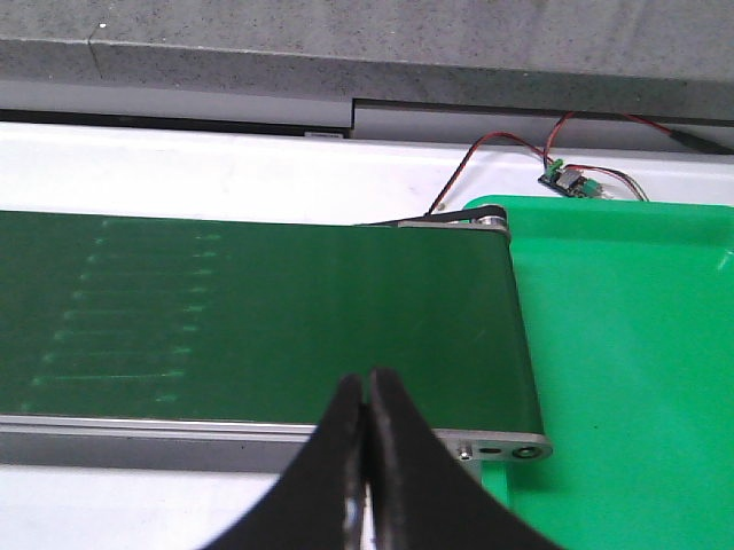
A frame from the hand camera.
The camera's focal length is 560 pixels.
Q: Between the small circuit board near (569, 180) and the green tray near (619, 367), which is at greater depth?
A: The small circuit board
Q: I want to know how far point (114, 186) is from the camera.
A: 0.506 m
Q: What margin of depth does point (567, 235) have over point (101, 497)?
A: 0.147 m
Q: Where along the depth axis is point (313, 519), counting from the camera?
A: 0.065 m
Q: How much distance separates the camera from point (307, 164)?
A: 0.538 m
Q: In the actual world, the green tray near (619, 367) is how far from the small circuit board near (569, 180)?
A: 0.191 m
